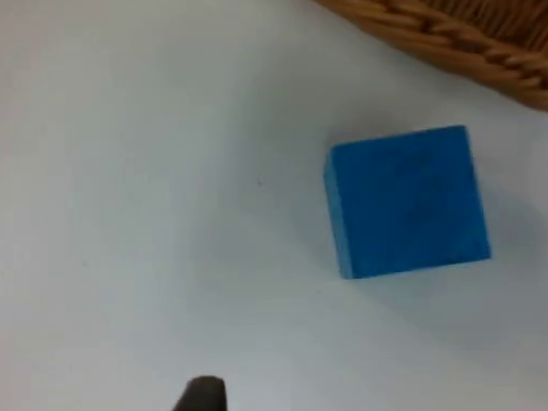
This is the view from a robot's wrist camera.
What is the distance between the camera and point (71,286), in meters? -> 0.283 meters
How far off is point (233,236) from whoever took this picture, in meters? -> 0.286 meters
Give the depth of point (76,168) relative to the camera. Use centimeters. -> 29.0 centimeters
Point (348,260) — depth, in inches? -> 9.5 inches
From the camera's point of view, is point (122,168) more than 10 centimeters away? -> Yes
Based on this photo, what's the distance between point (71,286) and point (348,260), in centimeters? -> 12.3 centimeters
